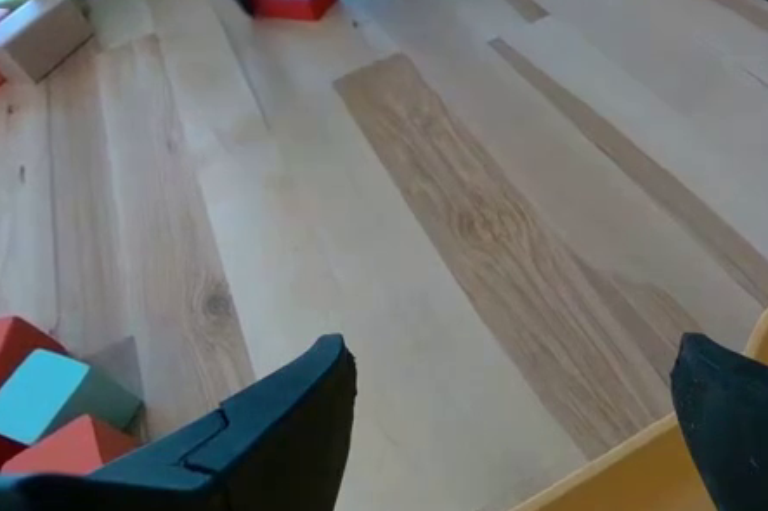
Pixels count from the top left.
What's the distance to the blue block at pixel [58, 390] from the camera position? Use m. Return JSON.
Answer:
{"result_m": 0.192}
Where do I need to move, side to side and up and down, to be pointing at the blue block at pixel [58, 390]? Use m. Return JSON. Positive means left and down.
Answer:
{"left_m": 0.150, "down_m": 0.051}
